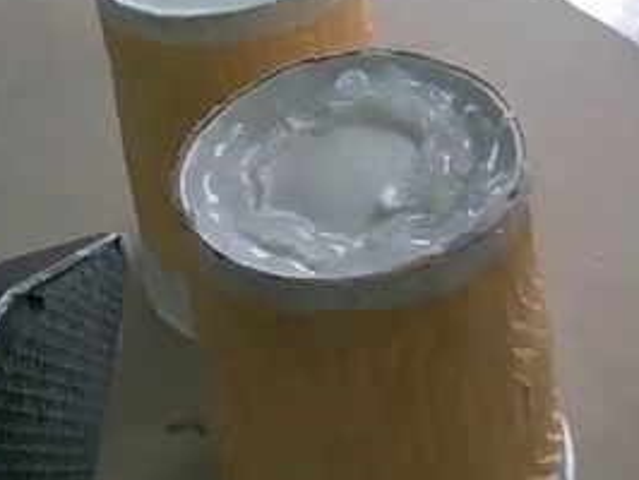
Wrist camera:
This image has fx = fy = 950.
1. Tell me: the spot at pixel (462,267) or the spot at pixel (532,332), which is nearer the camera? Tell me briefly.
It's the spot at pixel (462,267).
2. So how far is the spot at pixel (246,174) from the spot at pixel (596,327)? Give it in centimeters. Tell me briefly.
10.1 centimetres
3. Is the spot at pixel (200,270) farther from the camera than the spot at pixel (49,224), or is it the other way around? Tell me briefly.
The spot at pixel (49,224) is more distant.
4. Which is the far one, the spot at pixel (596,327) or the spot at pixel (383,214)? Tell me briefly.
The spot at pixel (596,327) sits farther back.
